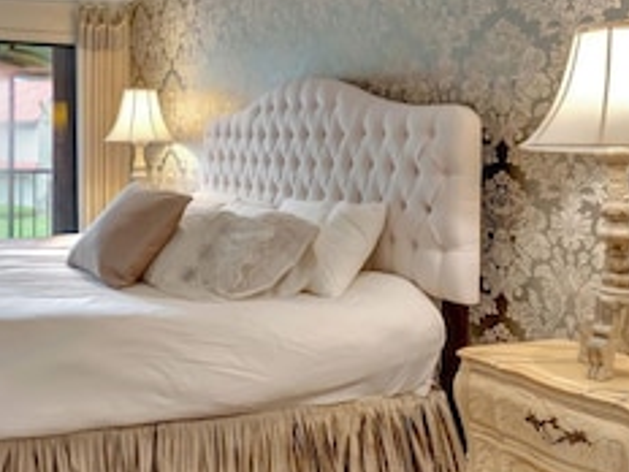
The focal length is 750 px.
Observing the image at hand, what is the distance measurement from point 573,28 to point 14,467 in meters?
2.16

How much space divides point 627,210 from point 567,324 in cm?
63

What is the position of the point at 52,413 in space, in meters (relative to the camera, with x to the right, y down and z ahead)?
(-0.73, 0.50, 2.04)

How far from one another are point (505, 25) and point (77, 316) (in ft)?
5.82

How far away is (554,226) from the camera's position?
2778 mm

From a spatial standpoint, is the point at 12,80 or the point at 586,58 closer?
the point at 586,58

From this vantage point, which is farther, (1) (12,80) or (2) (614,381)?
(1) (12,80)

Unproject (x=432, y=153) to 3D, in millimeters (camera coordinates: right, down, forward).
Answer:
(381, -309, 2919)

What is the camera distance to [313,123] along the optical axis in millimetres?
3514

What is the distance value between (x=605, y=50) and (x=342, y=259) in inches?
44.1

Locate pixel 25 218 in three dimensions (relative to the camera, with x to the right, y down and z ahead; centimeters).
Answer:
(-217, -12, 536)

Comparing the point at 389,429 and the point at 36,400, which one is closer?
the point at 36,400

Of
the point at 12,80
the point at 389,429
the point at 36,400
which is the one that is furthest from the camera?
the point at 12,80

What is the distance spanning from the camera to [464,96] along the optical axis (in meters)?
3.01

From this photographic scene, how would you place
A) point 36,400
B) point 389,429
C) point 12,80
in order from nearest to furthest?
point 36,400 → point 389,429 → point 12,80

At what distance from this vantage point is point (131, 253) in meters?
2.87

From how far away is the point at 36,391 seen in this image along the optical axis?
79.2 inches

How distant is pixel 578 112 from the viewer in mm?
2159

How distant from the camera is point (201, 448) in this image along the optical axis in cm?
235

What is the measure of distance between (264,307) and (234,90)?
81.0 inches

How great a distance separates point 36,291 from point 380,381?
1.20 meters

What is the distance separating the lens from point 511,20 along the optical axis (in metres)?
2.82

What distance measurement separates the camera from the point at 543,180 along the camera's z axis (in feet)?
9.16
